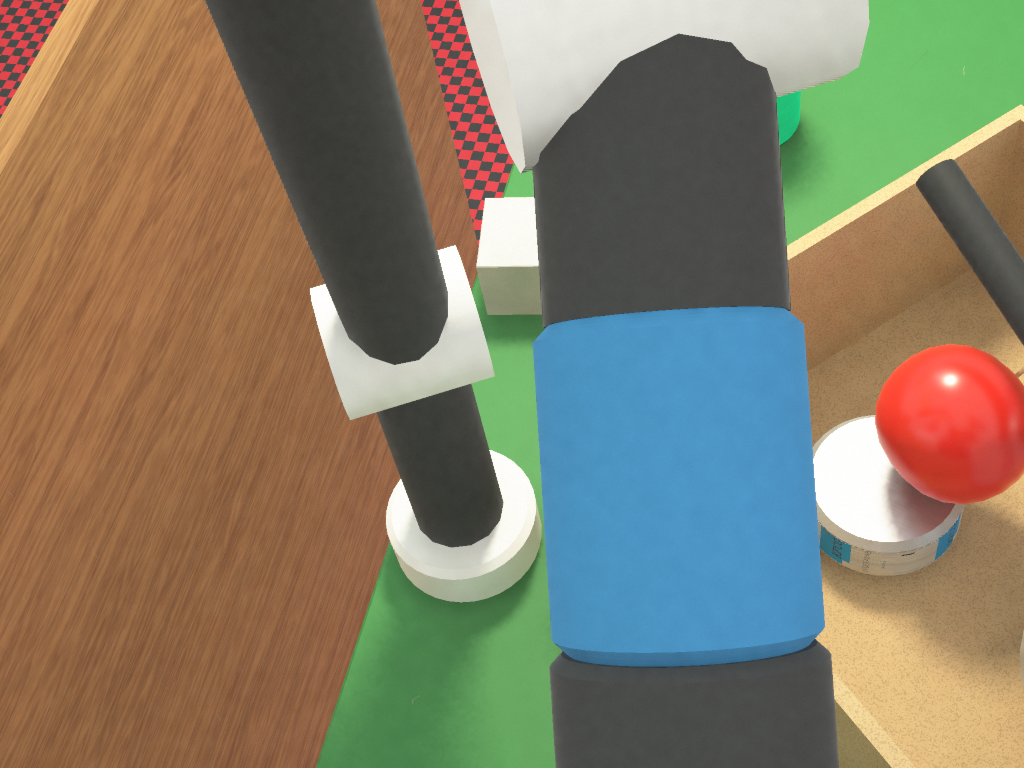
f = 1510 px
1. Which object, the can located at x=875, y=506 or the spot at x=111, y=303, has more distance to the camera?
the spot at x=111, y=303
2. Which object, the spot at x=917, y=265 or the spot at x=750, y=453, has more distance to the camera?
the spot at x=917, y=265
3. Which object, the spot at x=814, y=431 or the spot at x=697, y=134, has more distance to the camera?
the spot at x=814, y=431
